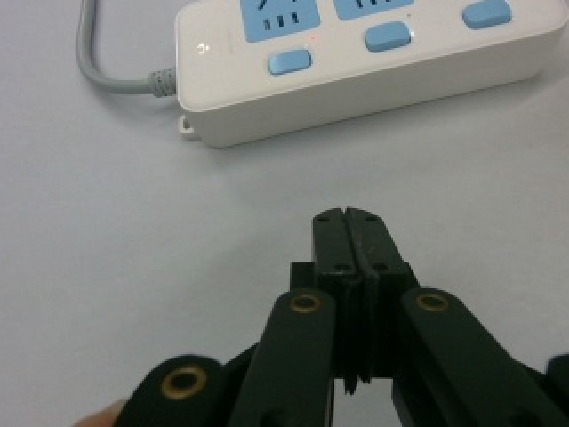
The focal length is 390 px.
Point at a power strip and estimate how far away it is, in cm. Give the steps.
Position in the image: (292, 64)
Edge pixels: (178, 73), (534, 73)
Apparent span = 534 - 178 = 356 px
Real span ~ 15.9 cm
Distance = focal length * real span / apparent span = 390 * 15.9 / 356 = 17.4 cm
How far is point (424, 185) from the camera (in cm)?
16.3
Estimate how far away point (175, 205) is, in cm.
17.5
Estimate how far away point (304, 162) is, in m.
0.175
